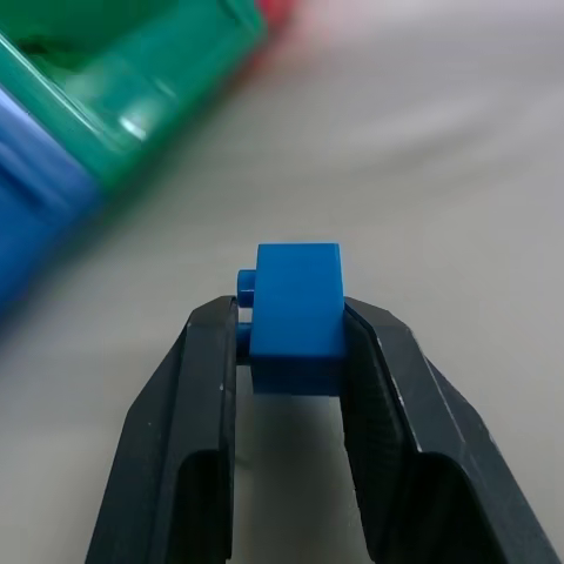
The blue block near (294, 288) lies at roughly 92 millimetres from the camera.
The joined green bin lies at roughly 135 millimetres from the camera.
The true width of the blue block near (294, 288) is 17 millimetres.
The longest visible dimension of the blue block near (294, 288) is 31 millimetres.
